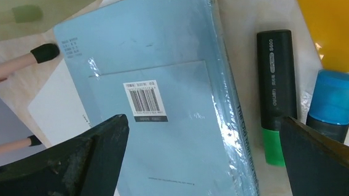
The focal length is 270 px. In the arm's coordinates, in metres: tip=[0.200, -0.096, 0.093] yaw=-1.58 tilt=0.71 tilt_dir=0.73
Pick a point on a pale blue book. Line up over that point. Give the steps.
Pale blue book: at (170, 119)
Spot straight below the gripper: (219, 108)
Gap right in the picture: about -0.039 m
Gap up in the picture: about -0.017 m
Picture right, in the arm's axes = (cos(yaw), sin(yaw)) = (cos(-1.58), sin(-1.58)) = (-0.009, -1.000)
Picture up, in the arm's axes = (-sin(yaw), cos(yaw)) = (1.000, -0.009)
Move = gap right * picture right + gap up * picture up = -0.039 * (-0.009, -1.000) + (-0.017) * (1.000, -0.009) = (-0.017, 0.039) m
Target = tip + move = (0.200, -0.096) + (-0.017, 0.039) = (0.183, -0.057) m
Length of the move = sqrt((-0.017)^2 + 0.039^2) = 0.043 m
Lined up before moving (within 0.02 m)? 0.043 >= 0.02, so no
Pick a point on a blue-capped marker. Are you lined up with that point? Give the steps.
Blue-capped marker: at (330, 101)
Spot straight below the gripper: (219, 108)
Gap right in the picture: about 0.059 m
Gap up in the picture: about 0.003 m
Picture right, in the arm's axes = (cos(yaw), sin(yaw)) = (cos(-1.58), sin(-1.58)) = (-0.009, -1.000)
Picture up, in the arm's axes = (-sin(yaw), cos(yaw)) = (1.000, -0.009)
Move = gap right * picture right + gap up * picture up = 0.059 * (-0.009, -1.000) + 0.003 * (1.000, -0.009) = (0.002, -0.059) m
Target = tip + move = (0.200, -0.096) + (0.002, -0.059) = (0.202, -0.155) m
Length of the move = sqrt(0.002^2 + (-0.059)^2) = 0.059 m
Lined up (within 0.02 m)? 0.059 >= 0.02, so no
